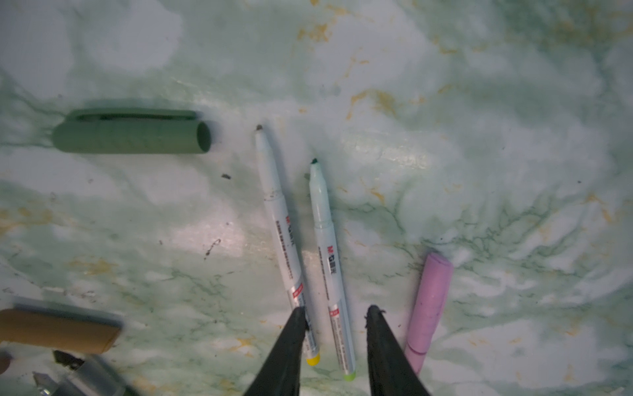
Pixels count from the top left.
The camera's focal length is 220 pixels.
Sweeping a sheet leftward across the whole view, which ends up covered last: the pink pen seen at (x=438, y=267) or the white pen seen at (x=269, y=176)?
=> the white pen
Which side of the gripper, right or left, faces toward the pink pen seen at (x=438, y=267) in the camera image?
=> right
